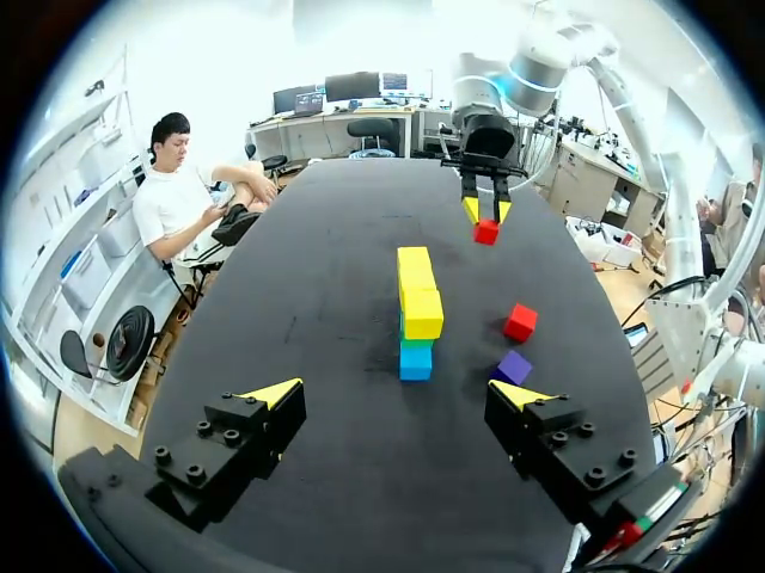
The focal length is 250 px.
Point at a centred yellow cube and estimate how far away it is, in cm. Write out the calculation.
Position in the image: (423, 310)
Endpoints: (423, 290), (423, 339)
Apparent span = 339 - 290 = 49 px
Real span ≈ 4.1 cm
Distance from the camera = focal length · real span / apparent span = 250 · 4.1 / 49 = 20.9 cm
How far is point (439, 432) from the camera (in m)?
0.212
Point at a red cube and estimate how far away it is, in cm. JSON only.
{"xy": [521, 321], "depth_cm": 26.4}
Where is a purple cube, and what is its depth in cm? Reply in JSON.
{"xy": [514, 369], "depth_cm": 22.4}
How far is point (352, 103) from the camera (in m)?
2.070
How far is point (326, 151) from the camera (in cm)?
264.0
